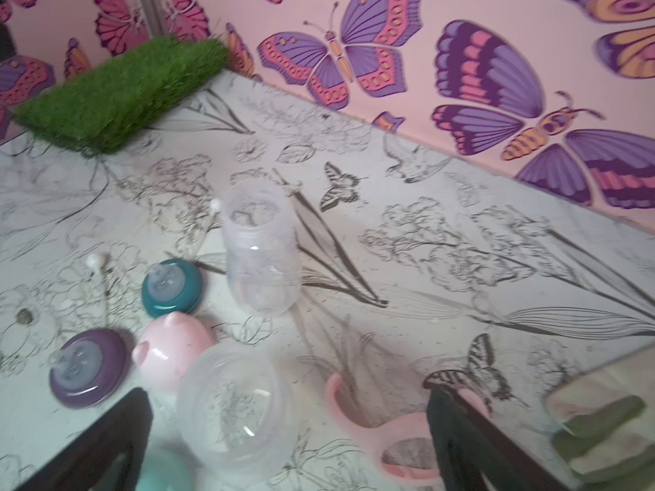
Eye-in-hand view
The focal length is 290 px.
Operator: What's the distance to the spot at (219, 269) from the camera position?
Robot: The distance from the camera to the spot at (219, 269) is 33.4 centimeters.
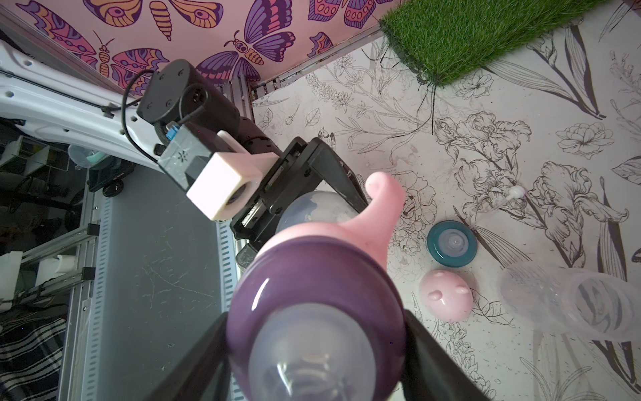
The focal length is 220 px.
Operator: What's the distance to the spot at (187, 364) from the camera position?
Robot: The distance from the camera to the spot at (187, 364) is 6.8 centimeters.
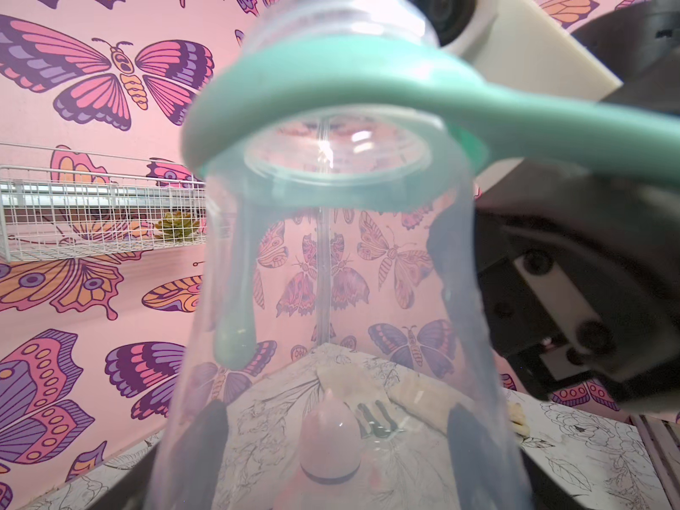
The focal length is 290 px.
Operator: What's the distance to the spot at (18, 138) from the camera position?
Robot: The distance from the camera to the spot at (18, 138) is 38.8 centimeters.
